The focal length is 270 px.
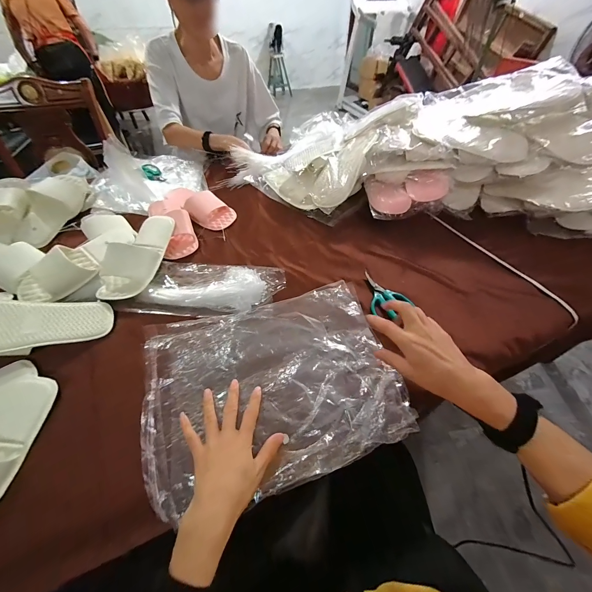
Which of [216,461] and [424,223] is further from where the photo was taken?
[424,223]

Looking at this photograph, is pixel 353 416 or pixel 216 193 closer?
pixel 353 416

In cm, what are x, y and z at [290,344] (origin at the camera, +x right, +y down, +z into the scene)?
(-1.0, 8.4, 47.2)

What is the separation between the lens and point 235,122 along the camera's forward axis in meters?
1.09

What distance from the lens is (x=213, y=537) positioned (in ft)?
0.91

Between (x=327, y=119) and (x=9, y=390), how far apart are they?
1.19 metres

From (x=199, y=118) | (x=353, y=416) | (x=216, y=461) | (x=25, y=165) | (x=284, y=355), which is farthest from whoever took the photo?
(x=25, y=165)

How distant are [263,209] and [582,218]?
0.82 metres

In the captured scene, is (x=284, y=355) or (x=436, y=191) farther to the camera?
(x=436, y=191)

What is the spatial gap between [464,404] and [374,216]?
493 mm

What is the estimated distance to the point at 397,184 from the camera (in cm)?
72.4

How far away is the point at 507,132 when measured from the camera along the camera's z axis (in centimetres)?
70.0

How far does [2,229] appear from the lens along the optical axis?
0.65 metres

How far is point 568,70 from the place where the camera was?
0.65m

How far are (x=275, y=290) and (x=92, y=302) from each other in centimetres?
34.7

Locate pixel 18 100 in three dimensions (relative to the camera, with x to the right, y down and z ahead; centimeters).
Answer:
(-103.8, -73.0, 102.0)

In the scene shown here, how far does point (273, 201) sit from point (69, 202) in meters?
0.51

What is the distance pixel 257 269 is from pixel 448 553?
1.930 feet

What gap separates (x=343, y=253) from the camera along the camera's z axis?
2.149 feet

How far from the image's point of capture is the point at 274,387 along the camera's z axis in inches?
16.81

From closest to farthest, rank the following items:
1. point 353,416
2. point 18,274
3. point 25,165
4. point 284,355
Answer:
point 353,416 < point 284,355 < point 18,274 < point 25,165

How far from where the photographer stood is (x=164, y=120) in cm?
91.1

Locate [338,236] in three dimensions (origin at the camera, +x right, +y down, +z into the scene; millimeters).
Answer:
(110, -153, 696)
